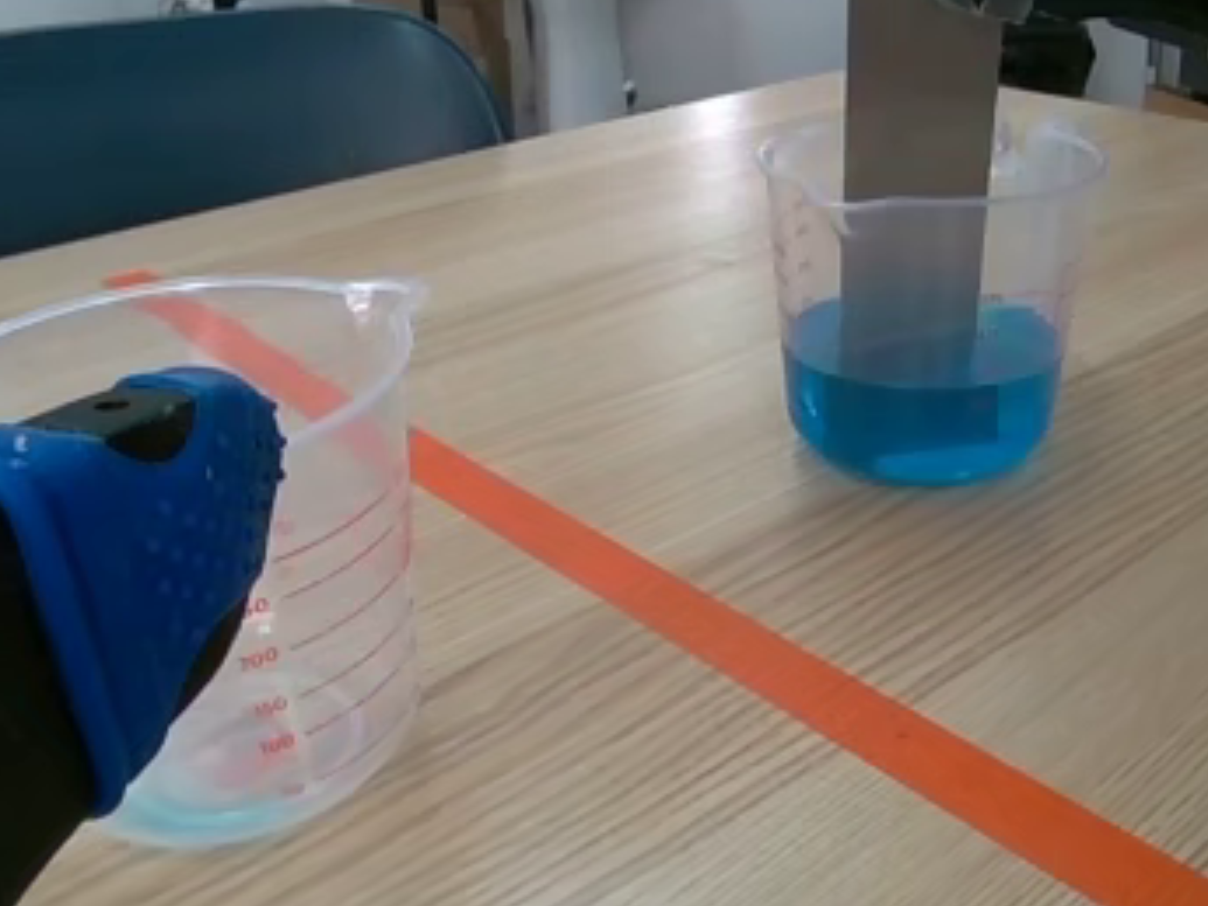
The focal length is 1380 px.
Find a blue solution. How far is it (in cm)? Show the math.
Location: (964, 421)
Opposite edges: (788, 391), (1054, 397)
Size in the image = √((1054 − 788)² + (397 − 391)²) = 266 px
Real size ≈ 7.3 cm
Depth = focal length × real size / size in the image = 1380 × 7.3 / 266 = 37.9 cm
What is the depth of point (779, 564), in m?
0.350
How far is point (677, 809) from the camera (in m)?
0.269
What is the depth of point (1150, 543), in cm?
35.6
